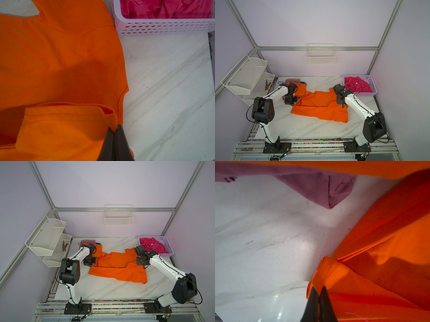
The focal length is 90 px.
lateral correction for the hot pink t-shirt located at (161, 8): right
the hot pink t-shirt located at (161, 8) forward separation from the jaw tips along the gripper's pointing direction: 20.0 cm
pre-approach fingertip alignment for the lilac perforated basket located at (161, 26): 10.2 cm right / 9.5 cm up
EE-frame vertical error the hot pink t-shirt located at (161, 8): 13.2 cm up
